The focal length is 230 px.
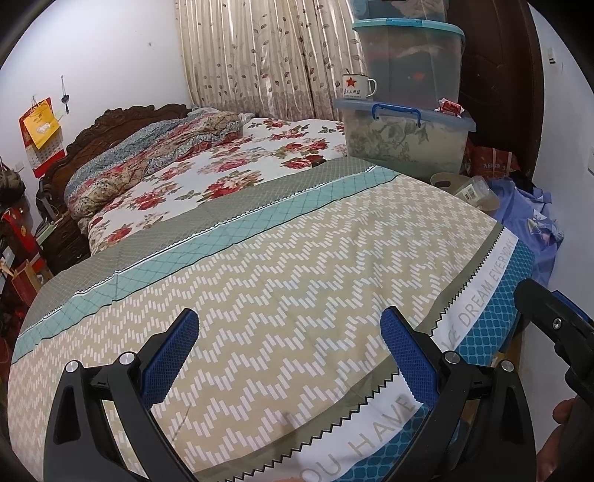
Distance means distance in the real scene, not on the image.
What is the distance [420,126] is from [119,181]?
4.927 ft

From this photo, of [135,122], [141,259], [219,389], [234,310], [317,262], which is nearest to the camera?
[219,389]

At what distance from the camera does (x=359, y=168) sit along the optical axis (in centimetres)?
59.1

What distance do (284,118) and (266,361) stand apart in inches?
69.82

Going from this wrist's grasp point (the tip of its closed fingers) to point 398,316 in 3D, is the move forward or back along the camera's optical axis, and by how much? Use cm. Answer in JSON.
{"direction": "back", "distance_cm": 3.2}

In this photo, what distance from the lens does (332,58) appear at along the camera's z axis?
3.366 ft

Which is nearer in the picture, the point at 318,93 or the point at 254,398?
the point at 254,398

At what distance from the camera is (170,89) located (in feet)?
5.780

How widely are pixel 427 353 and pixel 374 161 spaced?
0.747 m

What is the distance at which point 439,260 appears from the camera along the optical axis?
280 millimetres

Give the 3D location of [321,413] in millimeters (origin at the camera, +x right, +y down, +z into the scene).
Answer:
(27, 143, 159)

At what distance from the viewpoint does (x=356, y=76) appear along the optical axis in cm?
54.9

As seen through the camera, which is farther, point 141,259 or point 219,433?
point 141,259

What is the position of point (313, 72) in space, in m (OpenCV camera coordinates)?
(0.149, -1.156, 1.157)

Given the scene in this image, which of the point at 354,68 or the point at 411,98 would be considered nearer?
the point at 411,98

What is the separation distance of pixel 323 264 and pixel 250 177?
1.973 feet

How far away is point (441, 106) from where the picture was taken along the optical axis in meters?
0.449

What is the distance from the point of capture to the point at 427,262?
281 millimetres

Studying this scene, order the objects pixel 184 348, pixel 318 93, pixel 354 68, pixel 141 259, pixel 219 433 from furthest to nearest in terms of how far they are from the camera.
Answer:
pixel 318 93 > pixel 354 68 > pixel 141 259 > pixel 219 433 > pixel 184 348

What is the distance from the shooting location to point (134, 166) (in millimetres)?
1148

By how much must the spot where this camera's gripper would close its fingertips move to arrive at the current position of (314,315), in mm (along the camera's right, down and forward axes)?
(26, 39, 116)

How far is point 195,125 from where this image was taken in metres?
1.503

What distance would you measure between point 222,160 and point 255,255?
0.928 m

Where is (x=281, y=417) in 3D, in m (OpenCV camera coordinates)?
(-0.009, 0.148, 0.161)

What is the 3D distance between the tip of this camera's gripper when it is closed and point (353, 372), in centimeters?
11.5

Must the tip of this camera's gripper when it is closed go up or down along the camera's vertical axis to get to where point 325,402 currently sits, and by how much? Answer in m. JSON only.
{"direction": "down", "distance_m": 0.102}

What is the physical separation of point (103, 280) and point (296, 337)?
1.298ft
